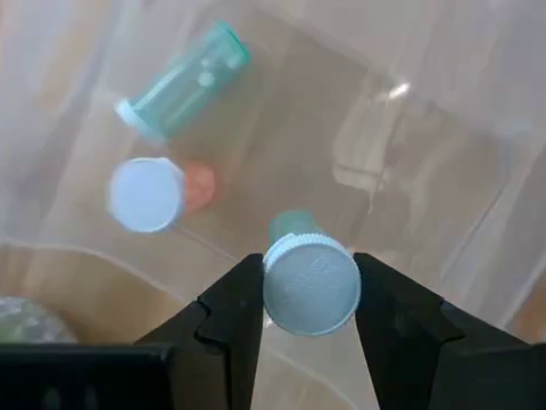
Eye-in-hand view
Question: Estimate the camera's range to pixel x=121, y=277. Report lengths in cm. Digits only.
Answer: 20.2

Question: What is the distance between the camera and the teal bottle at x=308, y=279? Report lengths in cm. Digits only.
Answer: 9.3

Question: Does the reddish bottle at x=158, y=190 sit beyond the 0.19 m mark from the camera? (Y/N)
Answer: N

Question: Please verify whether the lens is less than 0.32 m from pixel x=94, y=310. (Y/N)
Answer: Y

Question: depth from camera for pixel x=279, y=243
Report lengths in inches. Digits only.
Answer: 3.9

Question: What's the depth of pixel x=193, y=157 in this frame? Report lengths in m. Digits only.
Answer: 0.192

